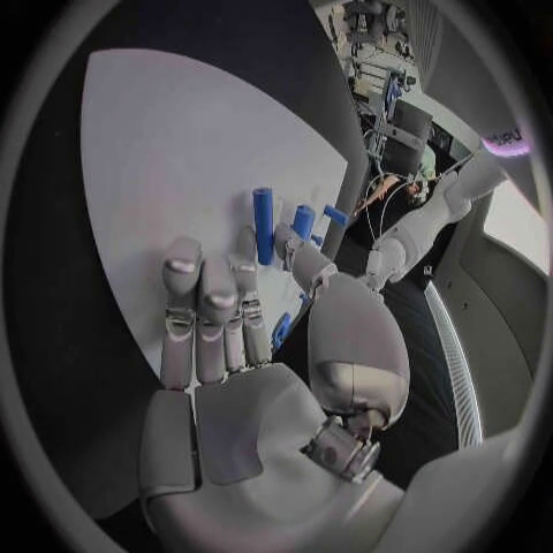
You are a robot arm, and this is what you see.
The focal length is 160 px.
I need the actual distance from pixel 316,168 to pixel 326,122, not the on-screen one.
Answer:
about 5.5 cm
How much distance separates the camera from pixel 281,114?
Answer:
about 10.5 cm
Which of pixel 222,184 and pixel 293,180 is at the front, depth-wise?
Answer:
pixel 222,184
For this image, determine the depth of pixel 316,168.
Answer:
about 18.9 cm
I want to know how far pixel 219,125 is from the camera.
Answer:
about 7.5 cm
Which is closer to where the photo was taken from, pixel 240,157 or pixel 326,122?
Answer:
pixel 240,157
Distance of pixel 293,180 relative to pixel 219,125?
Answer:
about 10.2 cm
